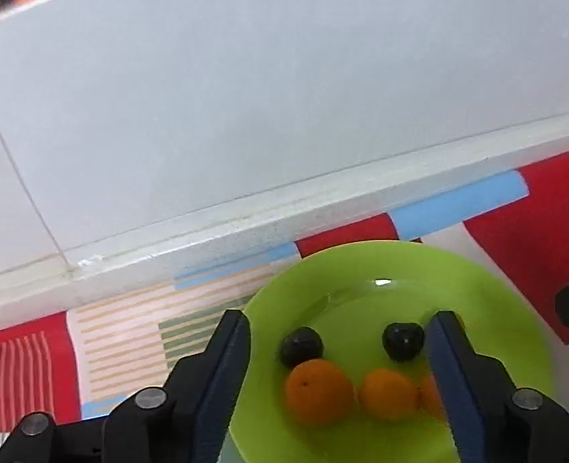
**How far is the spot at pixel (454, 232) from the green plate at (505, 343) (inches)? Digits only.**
5

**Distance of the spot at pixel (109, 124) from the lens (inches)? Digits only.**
10

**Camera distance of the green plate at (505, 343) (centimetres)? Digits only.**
25

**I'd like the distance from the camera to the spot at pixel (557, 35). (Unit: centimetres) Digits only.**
30

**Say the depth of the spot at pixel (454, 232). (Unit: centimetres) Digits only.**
35

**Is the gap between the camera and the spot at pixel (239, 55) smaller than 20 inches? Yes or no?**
yes

